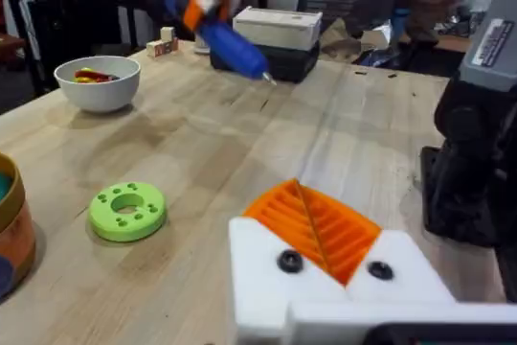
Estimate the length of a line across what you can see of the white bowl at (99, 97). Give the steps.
Physical size ~ 13.2 cm
Edge pixels: (58, 83), (138, 83)
Size in the image = 138 - 58 = 80 px
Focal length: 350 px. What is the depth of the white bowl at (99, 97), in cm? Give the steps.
Depth = focal length * physical size / size in the image = 350 * 13.2 / 80 = 57.8 cm
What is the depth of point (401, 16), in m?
1.63
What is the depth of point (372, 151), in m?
0.55
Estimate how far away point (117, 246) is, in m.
0.38
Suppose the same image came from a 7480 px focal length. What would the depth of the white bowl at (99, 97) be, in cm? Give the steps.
Depth = focal length * physical size / size in the image = 7480 * 13.2 / 80 = 1234.2 cm
